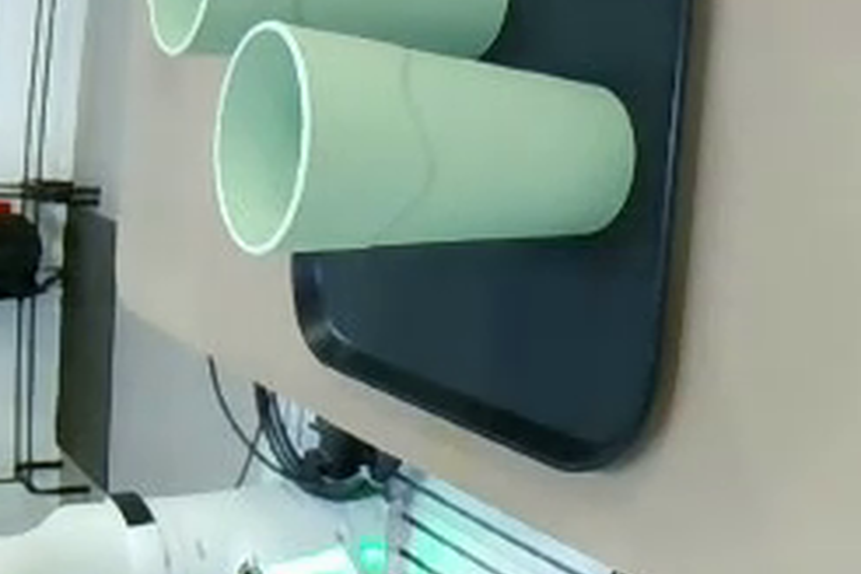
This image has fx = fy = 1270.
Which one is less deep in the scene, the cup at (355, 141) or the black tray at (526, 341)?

the cup

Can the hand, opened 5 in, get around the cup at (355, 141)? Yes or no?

yes

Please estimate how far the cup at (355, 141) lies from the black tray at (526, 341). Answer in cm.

18.4 cm

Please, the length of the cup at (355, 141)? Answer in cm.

17.3 cm

